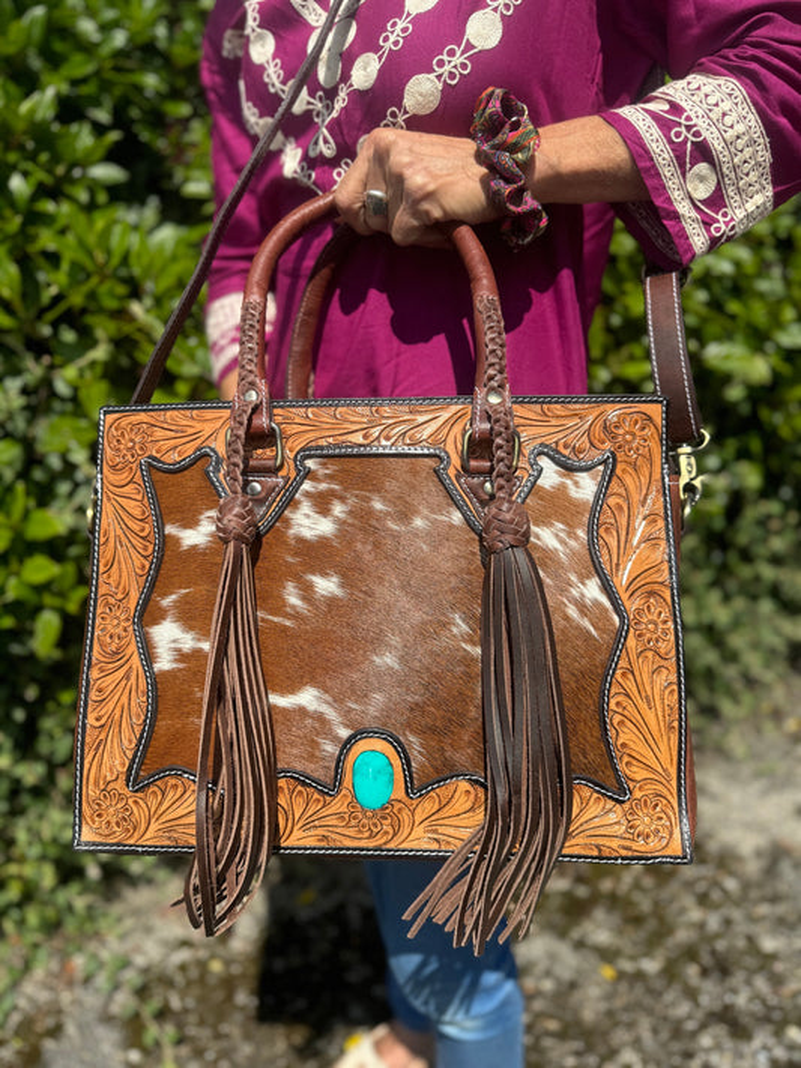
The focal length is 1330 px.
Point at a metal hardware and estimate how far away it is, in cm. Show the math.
Location: (690, 473)
Edges: (686, 518), (702, 430)
Size in pixels = sqrt((702 - 686)^2 + (518 - 430)^2) = 89 px
Physical size ≈ 6.0 cm
Distance = focal length * physical size / size in pixels = 1330 * 6.0 / 89 = 89.7 cm
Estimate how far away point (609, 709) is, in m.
0.84
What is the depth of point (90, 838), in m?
0.88
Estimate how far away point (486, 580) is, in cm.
82.6
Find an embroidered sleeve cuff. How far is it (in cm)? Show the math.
Location: (696, 165)
Edges: (689, 262), (702, 74)
Size in pixels = sqrt((702 - 689)^2 + (262 - 74)^2) = 188 px
Physical size ≈ 11.7 cm
Distance = focal length * physical size / size in pixels = 1330 * 11.7 / 188 = 82.8 cm
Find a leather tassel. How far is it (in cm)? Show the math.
Location: (508, 712)
Edges: (495, 298), (504, 938)
Size in pixels = sqrt((504 - 495)^2 + (938 - 298)^2) = 640 px
Physical size ≈ 39.2 cm
Distance = focal length * physical size / size in pixels = 1330 * 39.2 / 640 = 81.5 cm
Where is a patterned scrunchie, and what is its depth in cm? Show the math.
Location: (508, 162)
Edges: (493, 86), (525, 245)
Size in pixels = sqrt((525 - 493)^2 + (245 - 86)^2) = 162 px
Physical size ≈ 9.9 cm
Distance = focal length * physical size / size in pixels = 1330 * 9.9 / 162 = 81.3 cm
